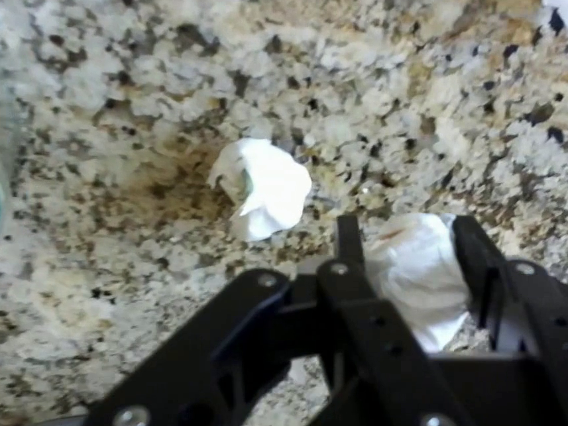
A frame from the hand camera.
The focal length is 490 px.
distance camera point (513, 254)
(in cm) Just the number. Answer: 30.4
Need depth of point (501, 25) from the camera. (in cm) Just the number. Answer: 23.8
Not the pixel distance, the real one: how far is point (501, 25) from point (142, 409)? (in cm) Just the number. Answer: 24.1
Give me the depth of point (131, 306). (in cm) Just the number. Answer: 31.0
